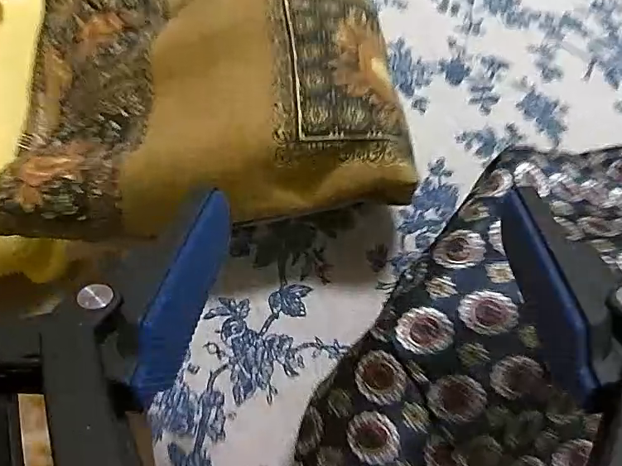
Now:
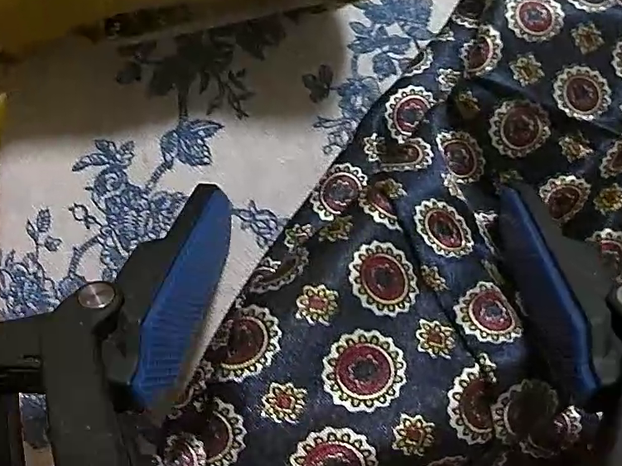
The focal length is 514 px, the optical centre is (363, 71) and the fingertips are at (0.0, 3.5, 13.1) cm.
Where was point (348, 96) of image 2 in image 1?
[398, 266]
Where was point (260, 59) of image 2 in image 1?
[333, 237]
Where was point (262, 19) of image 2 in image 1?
[335, 211]
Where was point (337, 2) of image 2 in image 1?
[390, 204]
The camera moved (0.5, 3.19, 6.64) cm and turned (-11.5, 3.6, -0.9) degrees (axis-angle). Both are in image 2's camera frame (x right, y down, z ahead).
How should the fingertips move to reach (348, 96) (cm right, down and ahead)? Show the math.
In image 1: (398, 266)
Lens distortion: too large to triangulate
Depth by eye ~ 15.0 cm
Right of the camera = (x - centre x) * depth / focal length = (348 - 363) * 15.0 / 514 = -0.4 cm
Down from the camera = (y - centre y) * depth / focal length = (96 - 71) * 15.0 / 514 = 0.7 cm
From the fingertips = (right, down, depth) - fingertips = (-0.4, 0.7, 15.0) - (0.0, 3.5, 13.1) = (-0.4, -2.8, 1.9) cm
Between the fingers? no
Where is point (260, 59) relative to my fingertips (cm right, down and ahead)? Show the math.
In image 1: (333, 237)
Lens distortion: too large to triangulate
Depth by eye ~ 15.5 cm
Right of the camera = (x - centre x) * depth / focal length = (260 - 363) * 15.5 / 514 = -3.1 cm
Down from the camera = (y - centre y) * depth / focal length = (59 - 71) * 15.5 / 514 = -0.4 cm
From the fingertips = (right, down, depth) - fingertips = (-3.1, -0.4, 15.5) - (0.0, 3.5, 13.1) = (-3.1, -3.9, 2.4) cm
Between the fingers? no
